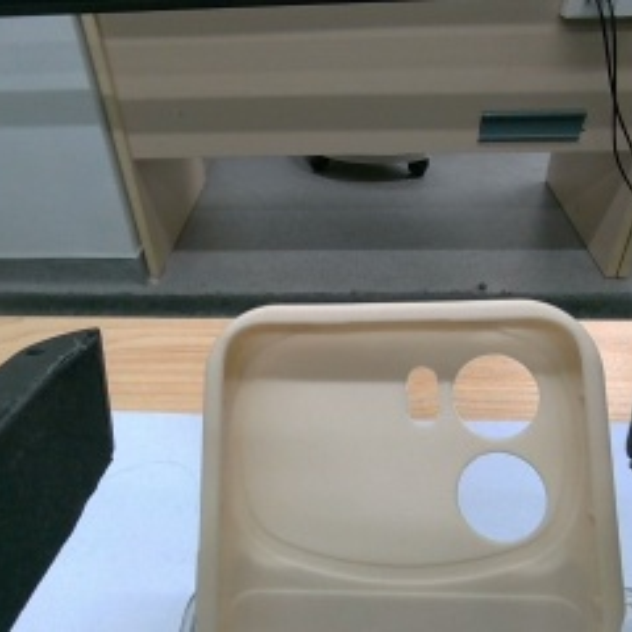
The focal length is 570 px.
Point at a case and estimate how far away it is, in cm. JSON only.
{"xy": [343, 549], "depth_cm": 12.0}
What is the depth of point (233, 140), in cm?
128.5
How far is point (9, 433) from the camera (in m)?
0.060
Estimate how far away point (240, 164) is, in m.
2.072
